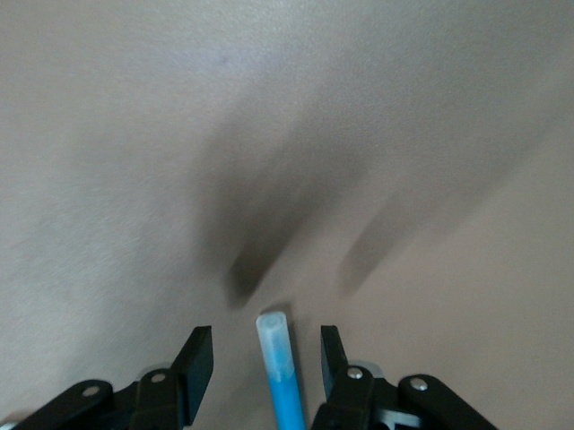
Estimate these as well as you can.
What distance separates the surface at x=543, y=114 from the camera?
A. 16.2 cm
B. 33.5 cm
A
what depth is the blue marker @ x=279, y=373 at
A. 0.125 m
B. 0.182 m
B
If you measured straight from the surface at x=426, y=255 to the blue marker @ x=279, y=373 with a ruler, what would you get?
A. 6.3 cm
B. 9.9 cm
B
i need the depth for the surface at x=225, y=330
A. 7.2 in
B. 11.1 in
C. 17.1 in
A
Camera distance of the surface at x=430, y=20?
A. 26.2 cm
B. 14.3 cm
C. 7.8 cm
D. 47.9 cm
B
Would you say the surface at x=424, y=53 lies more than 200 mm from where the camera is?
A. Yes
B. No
B
